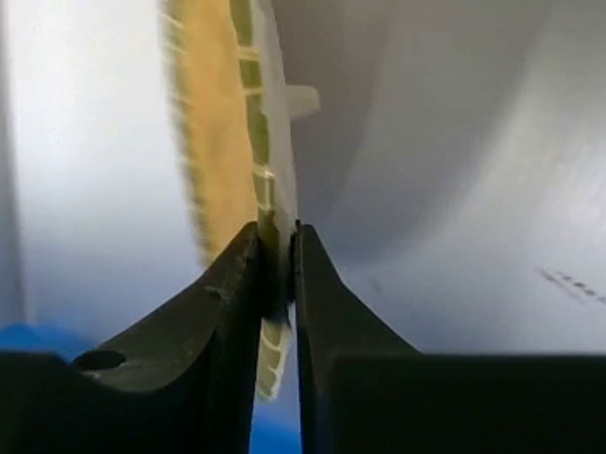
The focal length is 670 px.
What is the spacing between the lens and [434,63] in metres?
0.189

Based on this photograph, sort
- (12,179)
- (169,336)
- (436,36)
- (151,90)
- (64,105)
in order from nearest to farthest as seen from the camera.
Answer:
(169,336) → (436,36) → (151,90) → (64,105) → (12,179)

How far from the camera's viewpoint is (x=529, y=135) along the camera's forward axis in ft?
0.580

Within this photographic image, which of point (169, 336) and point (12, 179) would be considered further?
point (12, 179)

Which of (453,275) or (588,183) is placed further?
(453,275)

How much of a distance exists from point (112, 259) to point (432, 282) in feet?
0.746

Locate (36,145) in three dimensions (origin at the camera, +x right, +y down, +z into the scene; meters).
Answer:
(-0.167, -0.051, 0.412)

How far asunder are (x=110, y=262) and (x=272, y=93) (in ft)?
0.951

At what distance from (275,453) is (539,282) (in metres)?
0.156

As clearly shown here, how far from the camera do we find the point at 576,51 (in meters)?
0.159

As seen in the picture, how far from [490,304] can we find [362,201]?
0.178ft

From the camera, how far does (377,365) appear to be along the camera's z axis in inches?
1.38

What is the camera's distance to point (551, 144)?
0.173 m

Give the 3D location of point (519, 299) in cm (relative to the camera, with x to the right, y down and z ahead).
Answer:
(6.4, 2.1, 20.0)

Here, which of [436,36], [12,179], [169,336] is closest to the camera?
[169,336]

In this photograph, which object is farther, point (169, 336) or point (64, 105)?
point (64, 105)

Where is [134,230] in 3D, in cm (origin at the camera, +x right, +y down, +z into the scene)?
(-9.0, 0.1, 35.7)

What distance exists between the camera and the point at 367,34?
201 millimetres

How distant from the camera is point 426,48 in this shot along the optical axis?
18.8 cm

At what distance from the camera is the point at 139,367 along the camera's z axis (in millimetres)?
75

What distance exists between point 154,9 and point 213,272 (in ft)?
0.634

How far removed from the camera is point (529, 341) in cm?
20.2
